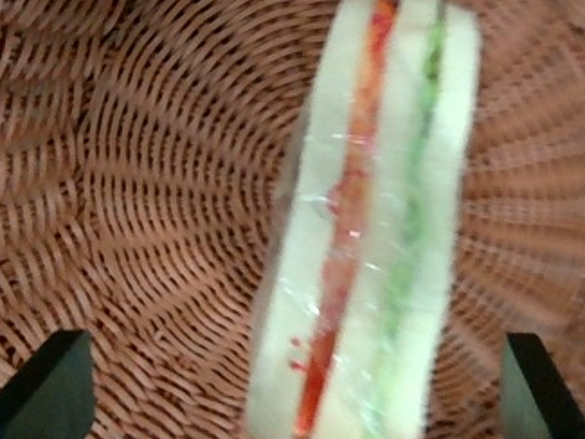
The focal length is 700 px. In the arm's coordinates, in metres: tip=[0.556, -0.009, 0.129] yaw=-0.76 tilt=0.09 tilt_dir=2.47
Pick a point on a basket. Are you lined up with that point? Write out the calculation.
Basket: at (96, 38)
Spot straight below the gripper: (320, 287)
Error right in the image ~ -0.097 m
Error up in the image ~ 0.065 m
Image right, in the arm's axes = (cos(yaw), sin(yaw)) = (cos(-0.76), sin(-0.76)) = (0.725, -0.689)
Image up, in the arm's axes = (-sin(yaw), cos(yaw)) = (0.689, 0.725)
Move = error right * image right + error up * image up = -0.097 * (0.725, -0.689) + 0.065 * (0.689, 0.725) = (-0.026, 0.114) m
Goal = tip + move = (0.556, -0.009) + (-0.026, 0.114) = (0.530, 0.105) m
Distance to move = sqrt((-0.026)**2 + 0.114**2) = 0.117 m
Lined up (within 0.02 m)? 0.117 >= 0.02, so no
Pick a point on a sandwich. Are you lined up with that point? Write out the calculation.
Sandwich: at (369, 256)
Spot straight below the gripper: (320, 287)
Error right in the image ~ 0.014 m
Error up in the image ~ 0.007 m
Image right, in the arm's axes = (cos(yaw), sin(yaw)) = (cos(-0.76), sin(-0.76)) = (0.725, -0.689)
Image up, in the arm's axes = (-sin(yaw), cos(yaw)) = (0.689, 0.725)
Move = error right * image right + error up * image up = 0.014 * (0.725, -0.689) + 0.007 * (0.689, 0.725) = (0.015, -0.005) m
Goal = tip + move = (0.556, -0.009) + (0.015, -0.005) = (0.571, -0.014) m
Distance to move = sqrt(0.015**2 + (-0.005)**2) = 0.016 m
Lined up (within 0.02 m)? 0.016 < 0.02, so yes
